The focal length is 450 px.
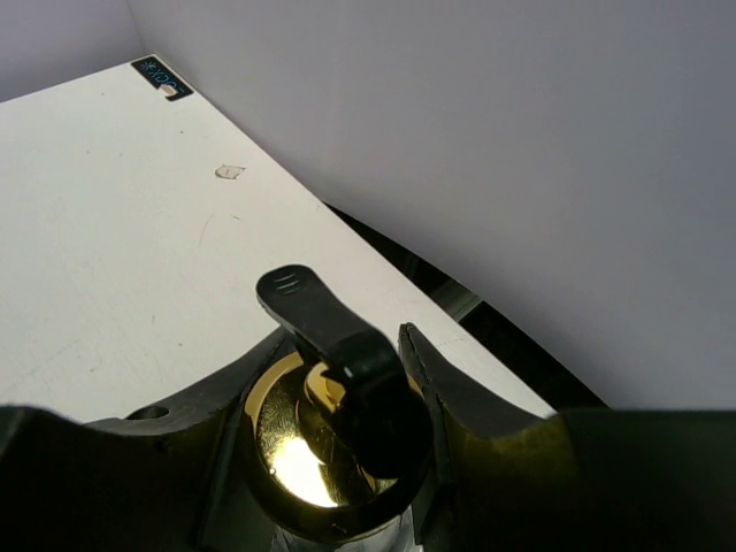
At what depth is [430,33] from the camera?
31.5cm

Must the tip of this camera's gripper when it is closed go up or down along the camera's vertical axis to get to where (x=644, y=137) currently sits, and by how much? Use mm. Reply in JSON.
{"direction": "up", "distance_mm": 97}

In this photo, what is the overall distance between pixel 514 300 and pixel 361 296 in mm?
138

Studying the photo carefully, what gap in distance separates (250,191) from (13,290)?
0.230 meters

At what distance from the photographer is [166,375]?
95 mm

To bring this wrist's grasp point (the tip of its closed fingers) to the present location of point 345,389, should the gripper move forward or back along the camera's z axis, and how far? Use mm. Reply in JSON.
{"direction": "back", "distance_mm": 61}

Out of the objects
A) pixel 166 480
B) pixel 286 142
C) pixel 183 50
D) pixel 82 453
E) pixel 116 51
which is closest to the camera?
pixel 82 453

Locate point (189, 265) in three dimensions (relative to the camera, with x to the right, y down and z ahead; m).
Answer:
(-0.167, -0.017, 0.419)

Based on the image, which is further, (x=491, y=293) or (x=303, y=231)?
(x=303, y=231)

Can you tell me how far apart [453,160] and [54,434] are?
1.152ft

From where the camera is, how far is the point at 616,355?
346mm

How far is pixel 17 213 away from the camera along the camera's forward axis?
1.434 feet

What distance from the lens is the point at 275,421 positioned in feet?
0.314

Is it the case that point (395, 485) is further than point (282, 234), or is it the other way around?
point (282, 234)

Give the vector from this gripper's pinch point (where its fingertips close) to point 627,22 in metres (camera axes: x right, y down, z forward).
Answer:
(0.138, -0.149, 0.076)

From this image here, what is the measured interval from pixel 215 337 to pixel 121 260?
12.6 centimetres

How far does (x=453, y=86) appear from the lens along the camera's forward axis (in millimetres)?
326

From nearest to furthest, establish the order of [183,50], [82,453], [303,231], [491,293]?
[82,453], [491,293], [303,231], [183,50]

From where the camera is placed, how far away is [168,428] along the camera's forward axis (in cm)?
8.0

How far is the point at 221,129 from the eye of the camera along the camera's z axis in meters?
0.535

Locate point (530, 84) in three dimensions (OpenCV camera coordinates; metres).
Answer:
(0.102, -0.125, 0.282)

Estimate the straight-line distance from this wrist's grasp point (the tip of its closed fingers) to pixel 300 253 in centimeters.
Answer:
29.7

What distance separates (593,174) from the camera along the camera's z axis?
28.2 cm

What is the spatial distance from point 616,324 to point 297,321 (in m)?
0.305

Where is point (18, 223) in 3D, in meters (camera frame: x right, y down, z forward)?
(-0.338, -0.057, 0.431)

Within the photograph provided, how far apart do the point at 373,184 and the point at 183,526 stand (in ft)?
1.303

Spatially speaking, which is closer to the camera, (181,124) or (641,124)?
(641,124)
